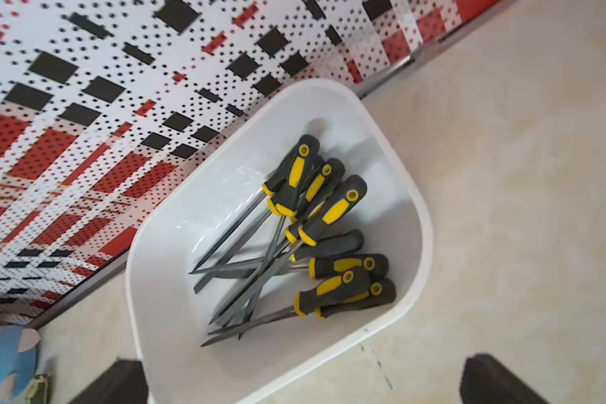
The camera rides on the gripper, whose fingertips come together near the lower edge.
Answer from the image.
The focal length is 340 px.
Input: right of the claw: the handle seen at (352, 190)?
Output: Yes.
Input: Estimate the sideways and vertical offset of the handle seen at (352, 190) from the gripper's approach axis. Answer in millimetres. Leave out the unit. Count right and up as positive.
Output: (39, -26)
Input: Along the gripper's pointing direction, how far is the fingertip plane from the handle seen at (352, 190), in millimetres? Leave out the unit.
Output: 165
